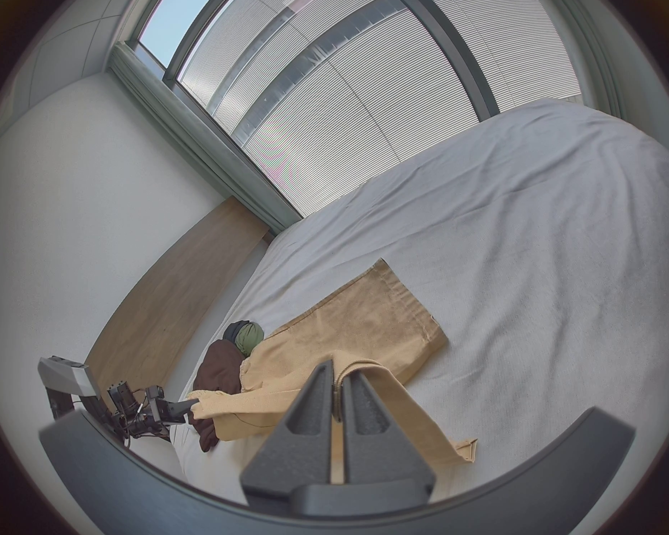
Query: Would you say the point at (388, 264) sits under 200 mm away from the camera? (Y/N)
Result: N
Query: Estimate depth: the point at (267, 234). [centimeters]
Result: 139.8 cm
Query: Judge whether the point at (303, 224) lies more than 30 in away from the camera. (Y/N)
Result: Y
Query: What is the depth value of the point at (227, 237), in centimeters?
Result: 113.1 cm
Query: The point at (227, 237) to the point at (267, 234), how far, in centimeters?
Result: 33.2 cm
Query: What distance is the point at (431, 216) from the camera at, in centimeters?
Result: 40.9 cm
